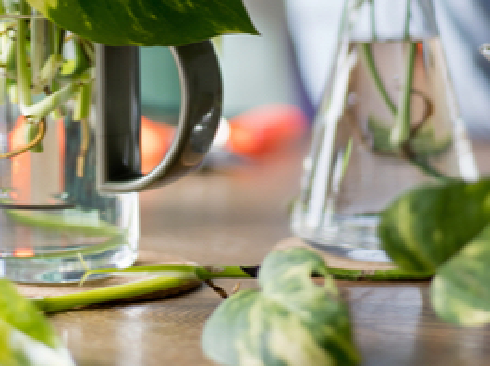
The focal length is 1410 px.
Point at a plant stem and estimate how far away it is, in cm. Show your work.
Location: (257, 268)
Endpoints: (87, 272), (431, 276)
Size in the image = √((431 − 87)² + (276 − 272)²) = 344 px
Physical size ≈ 13.7 cm
Depth = focal length × physical size ÷ size in the image = 1410 × 13.7 ÷ 344 = 56.2 cm
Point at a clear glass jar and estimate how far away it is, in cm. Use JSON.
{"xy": [60, 135], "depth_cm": 55.3}
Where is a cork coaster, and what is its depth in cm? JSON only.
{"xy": [97, 283], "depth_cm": 56.3}
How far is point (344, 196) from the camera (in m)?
0.615
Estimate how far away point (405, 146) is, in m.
0.613
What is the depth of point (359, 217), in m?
0.611
